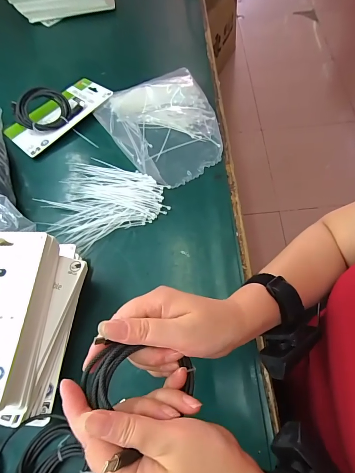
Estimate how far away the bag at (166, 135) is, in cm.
48.9
